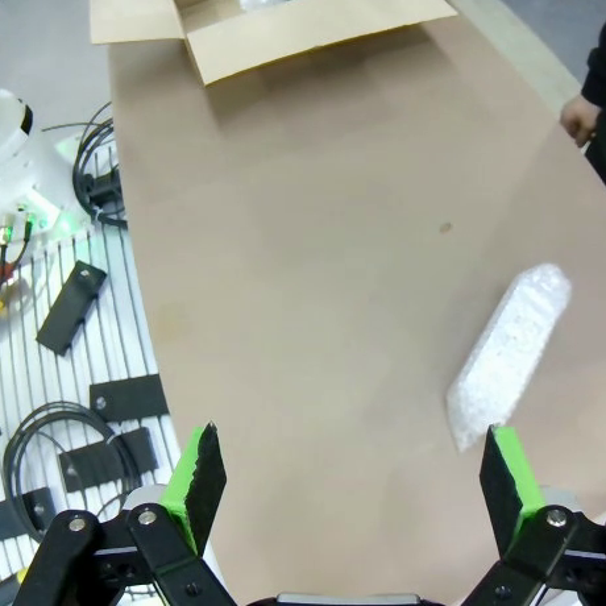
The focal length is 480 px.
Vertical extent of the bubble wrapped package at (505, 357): 0.08 metres
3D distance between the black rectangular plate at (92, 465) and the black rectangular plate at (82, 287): 0.27 metres
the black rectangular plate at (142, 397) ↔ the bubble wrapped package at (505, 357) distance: 0.47 metres
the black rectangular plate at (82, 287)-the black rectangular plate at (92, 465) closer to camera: the black rectangular plate at (92, 465)
